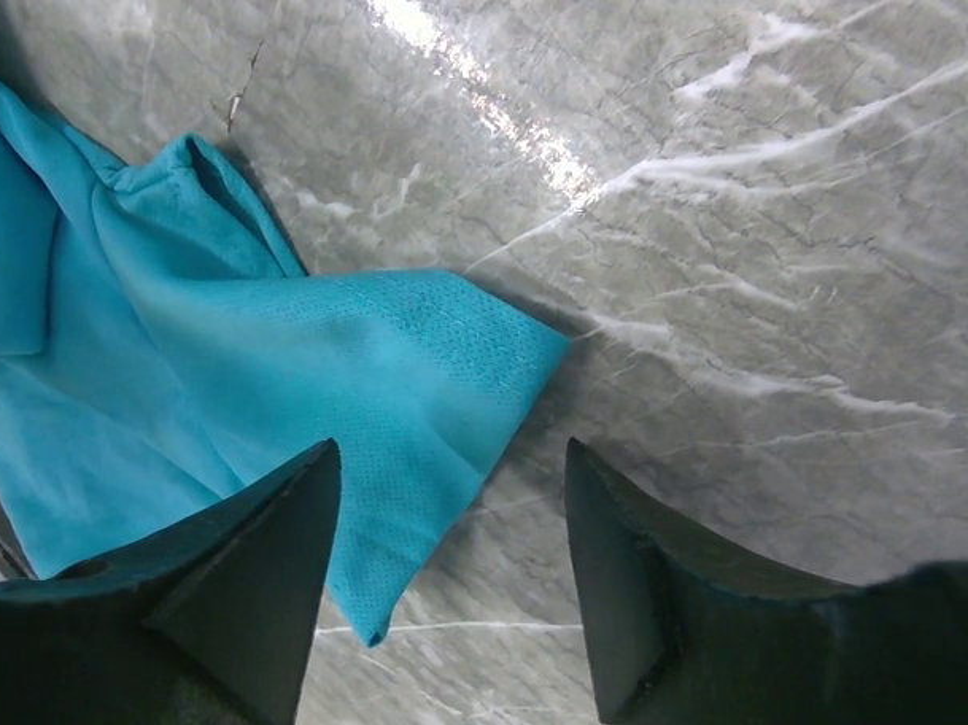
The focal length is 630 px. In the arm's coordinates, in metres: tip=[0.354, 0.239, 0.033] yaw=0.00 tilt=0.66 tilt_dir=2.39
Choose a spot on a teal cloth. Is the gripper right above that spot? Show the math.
Teal cloth: at (150, 353)
Where the gripper would land: (465, 442)
Error right in the picture ~ -0.120 m
Error up in the picture ~ -0.001 m
Picture right, in the arm's axes = (cos(yaw), sin(yaw)) = (cos(0.00), sin(0.00)) = (1.000, 0.000)
Picture up, in the arm's axes = (-sin(yaw), cos(yaw)) = (0.000, 1.000)
Move = error right * picture right + error up * picture up = -0.120 * (1.000, 0.000) + (-0.001) * (0.000, 1.000) = (-0.120, -0.001) m
Target = tip + move = (0.354, 0.239) + (-0.120, -0.001) = (0.234, 0.238) m
Length of the move = sqrt((-0.120)**2 + (-0.001)**2) = 0.120 m
Lined up (within 0.02 m)? 0.120 >= 0.02, so no
